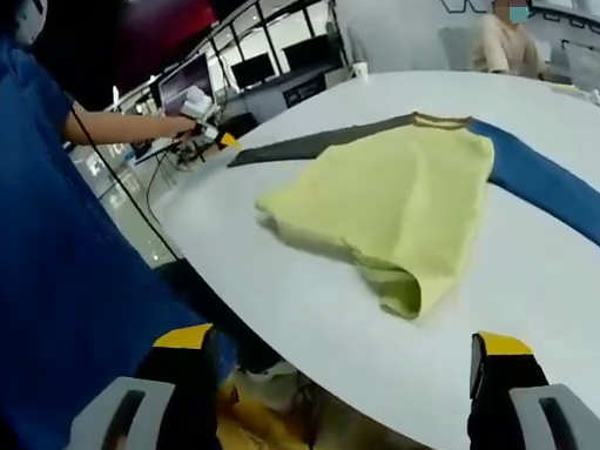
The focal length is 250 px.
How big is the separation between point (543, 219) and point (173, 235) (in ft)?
1.995

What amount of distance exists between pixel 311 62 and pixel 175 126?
2.951 meters

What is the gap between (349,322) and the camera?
0.208 meters

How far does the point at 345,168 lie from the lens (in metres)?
0.398

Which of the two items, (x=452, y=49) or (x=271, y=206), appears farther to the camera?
(x=452, y=49)

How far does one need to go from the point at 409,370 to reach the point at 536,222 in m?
0.218

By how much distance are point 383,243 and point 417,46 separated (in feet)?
9.494

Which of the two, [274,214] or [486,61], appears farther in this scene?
[486,61]

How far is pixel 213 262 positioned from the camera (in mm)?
350

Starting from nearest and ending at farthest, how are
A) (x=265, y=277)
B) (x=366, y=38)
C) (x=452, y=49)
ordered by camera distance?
(x=265, y=277) → (x=452, y=49) → (x=366, y=38)

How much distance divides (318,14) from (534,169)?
3.789 metres

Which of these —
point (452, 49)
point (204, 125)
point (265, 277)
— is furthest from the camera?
point (452, 49)

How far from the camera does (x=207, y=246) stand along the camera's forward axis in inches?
15.29

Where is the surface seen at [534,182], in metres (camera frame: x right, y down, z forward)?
(0.308, -0.057, 0.219)

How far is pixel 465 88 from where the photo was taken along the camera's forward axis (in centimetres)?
58.0

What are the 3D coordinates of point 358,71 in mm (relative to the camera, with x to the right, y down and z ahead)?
(266, -760, 1041)

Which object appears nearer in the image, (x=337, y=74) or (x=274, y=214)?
(x=274, y=214)

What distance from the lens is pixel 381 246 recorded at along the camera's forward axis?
0.243 metres

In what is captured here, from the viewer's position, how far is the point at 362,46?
235.8 cm

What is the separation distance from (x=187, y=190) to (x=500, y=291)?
696 millimetres

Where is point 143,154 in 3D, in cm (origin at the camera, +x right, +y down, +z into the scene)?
(-62.1, -26.8, 81.6)

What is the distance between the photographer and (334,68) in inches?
95.64

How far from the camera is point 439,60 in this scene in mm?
1959
